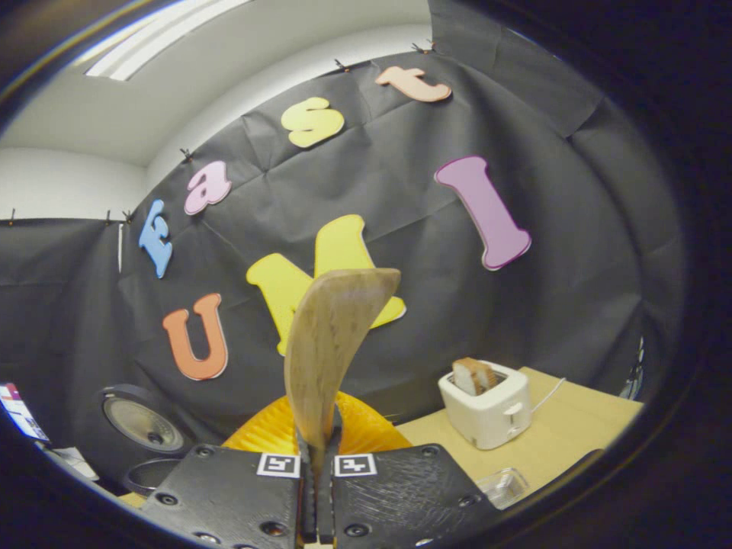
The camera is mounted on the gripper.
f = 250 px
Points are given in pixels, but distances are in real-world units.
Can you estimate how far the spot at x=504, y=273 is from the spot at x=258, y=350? 27.0 inches
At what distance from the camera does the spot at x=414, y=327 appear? 22.3 inches
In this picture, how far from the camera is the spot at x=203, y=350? 25.6 inches
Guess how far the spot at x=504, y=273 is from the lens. 21.3 inches
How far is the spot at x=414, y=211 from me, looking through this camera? 23.2 inches
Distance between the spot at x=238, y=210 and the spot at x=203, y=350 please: 20.9 inches
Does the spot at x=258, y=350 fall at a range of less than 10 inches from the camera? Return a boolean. False
